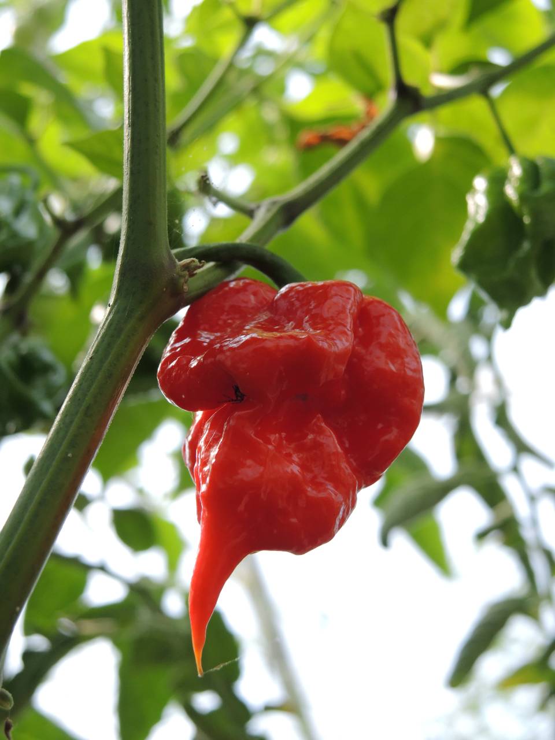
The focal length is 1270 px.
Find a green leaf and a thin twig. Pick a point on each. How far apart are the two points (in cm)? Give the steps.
Green leaf: pixel (427, 222), depth: about 34.4 cm
Thin twig: pixel (206, 90), depth: about 34.5 cm
Offset across the image: about 7.0 cm
Depth offset = 34.5 - 34.4 = 0.1 cm
Straight-line distance = sqrt(offset across the image^2 + depth offset^2) = sqrt(7.0^2 + 0.1^2) = 7.0 cm
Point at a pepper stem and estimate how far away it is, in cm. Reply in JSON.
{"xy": [247, 258], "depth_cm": 23.2}
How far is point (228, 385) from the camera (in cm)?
23.3
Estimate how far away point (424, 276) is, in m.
0.350
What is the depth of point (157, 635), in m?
0.332
